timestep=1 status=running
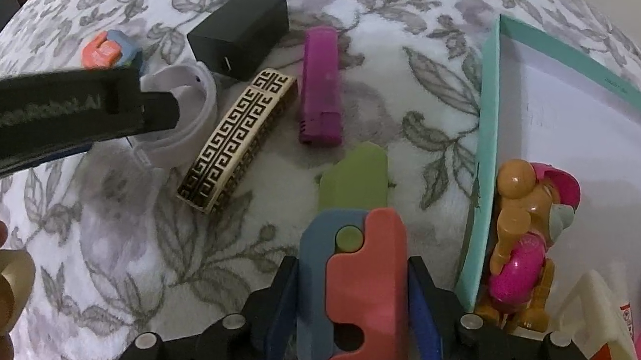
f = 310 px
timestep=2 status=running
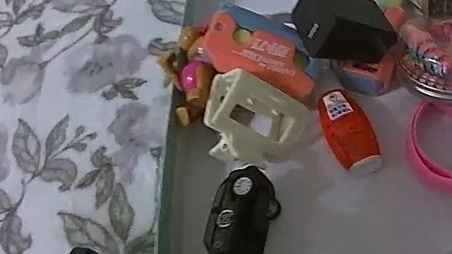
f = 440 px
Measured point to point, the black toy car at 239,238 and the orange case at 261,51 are 11 cm apart.
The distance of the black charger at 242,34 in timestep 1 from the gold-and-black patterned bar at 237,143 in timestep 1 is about 6 cm.
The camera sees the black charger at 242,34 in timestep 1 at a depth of 14 cm.
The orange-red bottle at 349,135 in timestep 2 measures 3 cm across.
